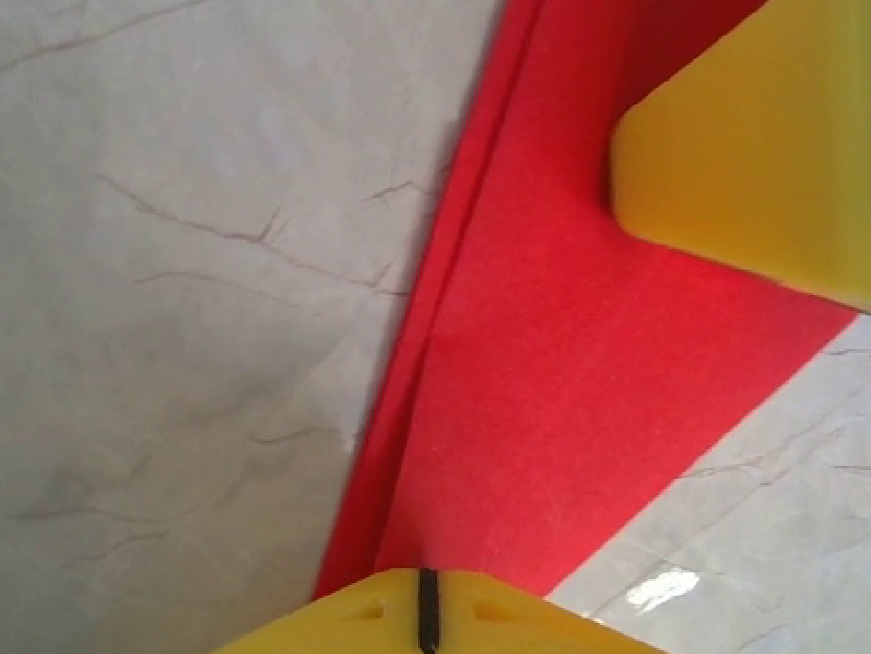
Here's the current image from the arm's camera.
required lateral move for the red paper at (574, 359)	right
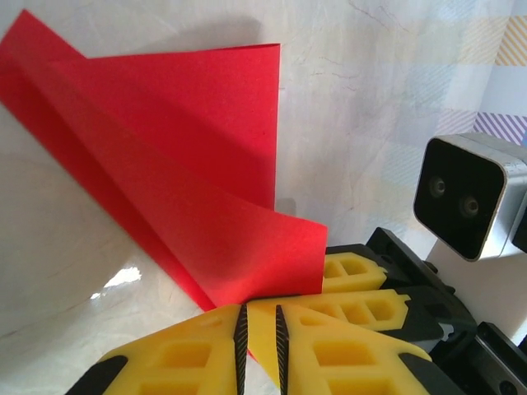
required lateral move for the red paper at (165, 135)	left
